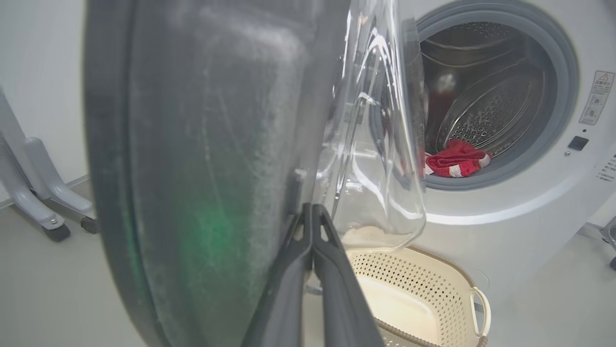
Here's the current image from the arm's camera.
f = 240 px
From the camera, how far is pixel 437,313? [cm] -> 54 cm
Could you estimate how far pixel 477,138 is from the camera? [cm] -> 68 cm
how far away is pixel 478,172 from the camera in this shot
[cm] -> 47 cm
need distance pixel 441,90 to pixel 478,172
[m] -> 0.32 m
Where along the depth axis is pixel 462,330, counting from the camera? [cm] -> 47 cm
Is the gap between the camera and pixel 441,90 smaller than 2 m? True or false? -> True
